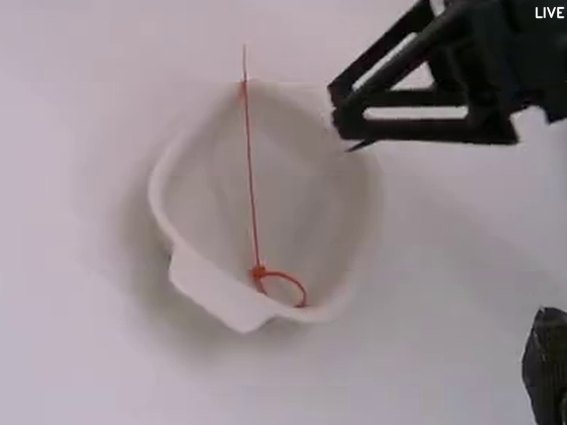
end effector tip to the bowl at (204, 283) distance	213 mm.
